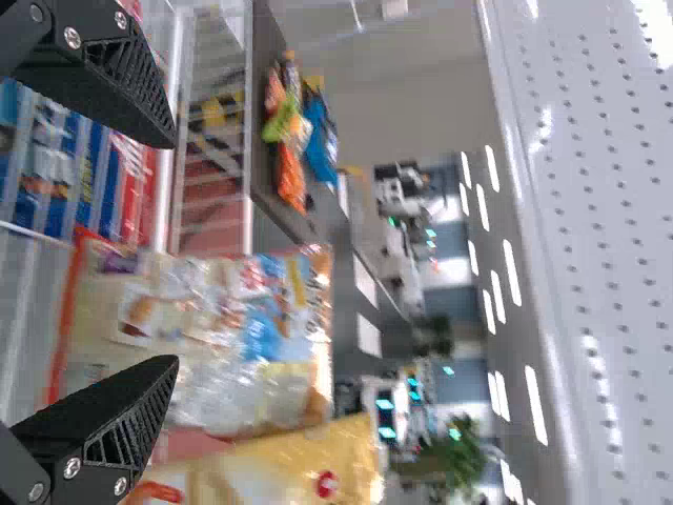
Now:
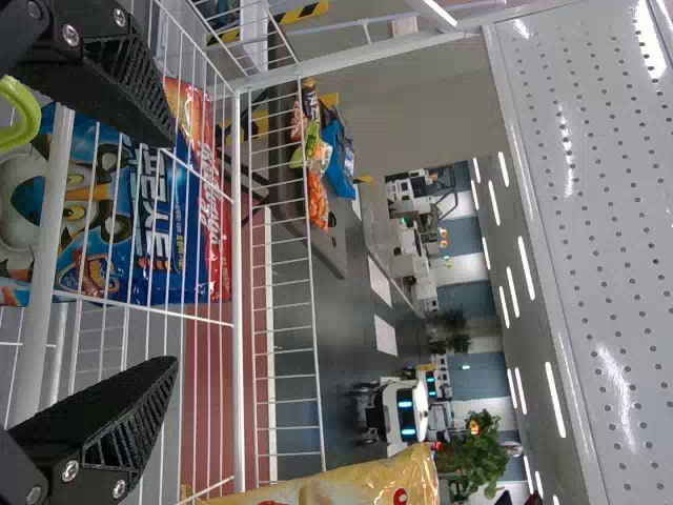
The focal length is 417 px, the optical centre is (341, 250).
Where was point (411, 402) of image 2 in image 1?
[392, 403]
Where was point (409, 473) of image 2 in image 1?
[342, 452]
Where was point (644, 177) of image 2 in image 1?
[648, 101]
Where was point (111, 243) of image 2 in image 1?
out of view
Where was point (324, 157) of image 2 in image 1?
[302, 133]
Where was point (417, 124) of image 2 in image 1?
[405, 113]
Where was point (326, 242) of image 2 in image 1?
[302, 226]
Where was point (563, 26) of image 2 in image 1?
out of view
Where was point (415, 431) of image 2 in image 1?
[394, 433]
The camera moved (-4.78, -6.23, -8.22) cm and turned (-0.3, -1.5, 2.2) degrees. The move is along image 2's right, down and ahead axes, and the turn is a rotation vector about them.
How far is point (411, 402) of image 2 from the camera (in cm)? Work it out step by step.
Same point in image 1: (392, 403)
Lens distortion: small
Corrected for the turn = (392, 403) rotated by (0.3, 1.5, -2.2) degrees = (409, 399)
Disparity in y = 399 - 402 = -3 px, too small to triangulate
Depth ~ 398.9 cm
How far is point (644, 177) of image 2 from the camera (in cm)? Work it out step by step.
Same point in image 1: (648, 101)
Lens distortion: small
Corrected for the turn = (648, 101) rotated by (0.3, 1.5, -2.2) degrees = (660, 83)
Disparity in y = 83 - 177 = -94 px
Pixels from centre = 83 - 250 = -167 px
Depth = (focal length * move down - pixels from centre * move ahead) / disparity = (417 * (-6.23) - (-167) * (-8.22)) / (-94) = (-2597.91 - 1372.74) / (-94) = -3970.65 / (-94) = 42.2 cm
